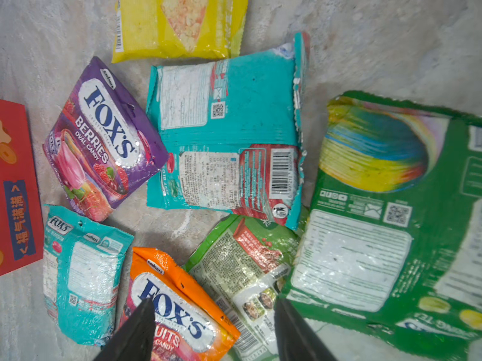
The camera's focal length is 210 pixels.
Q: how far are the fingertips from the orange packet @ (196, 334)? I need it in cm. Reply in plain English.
Distance from the claw tips to the orange packet @ (196, 334) is estimated at 13.0 cm.
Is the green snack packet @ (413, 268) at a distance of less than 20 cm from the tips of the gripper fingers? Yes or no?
Yes
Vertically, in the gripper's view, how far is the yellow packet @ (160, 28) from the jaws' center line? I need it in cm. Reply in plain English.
In gripper coordinates, the vertical delta from the gripper's pointing axis to the yellow packet @ (160, 28) is 12.2 cm up.
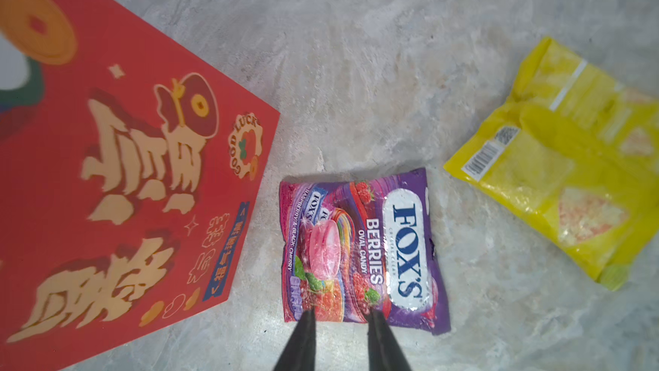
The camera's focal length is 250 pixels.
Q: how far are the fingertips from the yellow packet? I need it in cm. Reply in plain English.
Distance from the claw tips to the yellow packet is estimated at 21.3 cm.
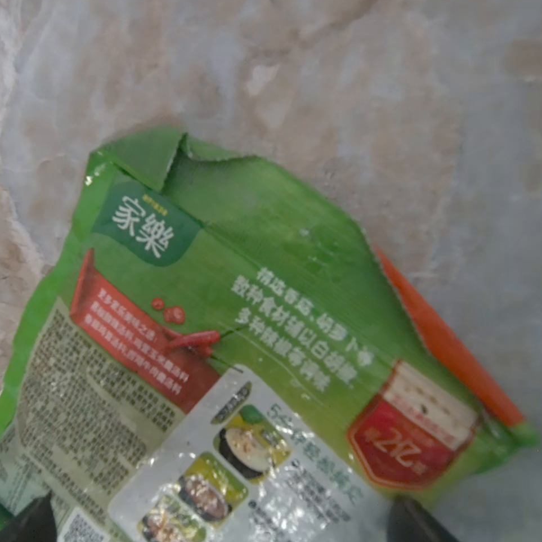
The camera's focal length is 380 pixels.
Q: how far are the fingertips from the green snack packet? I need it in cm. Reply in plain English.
Distance from the claw tips to the green snack packet is estimated at 2.7 cm.
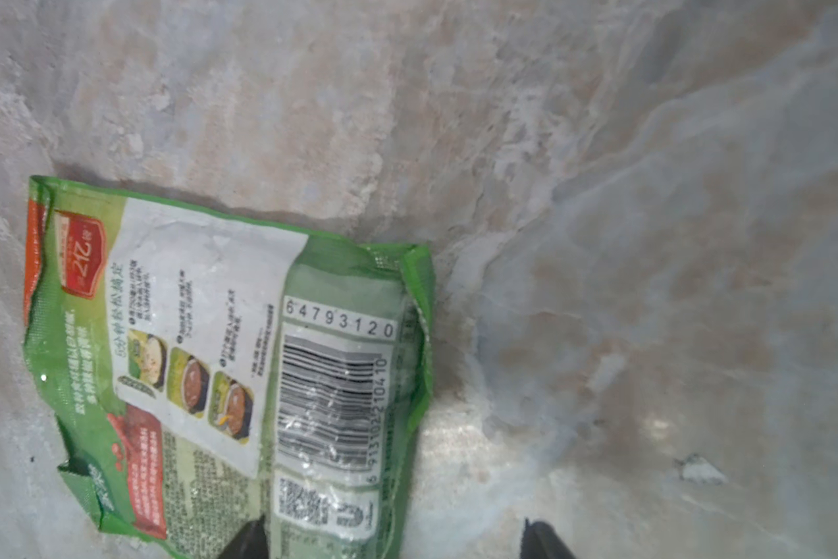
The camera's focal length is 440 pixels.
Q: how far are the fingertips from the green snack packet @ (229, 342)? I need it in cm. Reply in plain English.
Distance from the claw tips to the green snack packet is estimated at 6.5 cm.
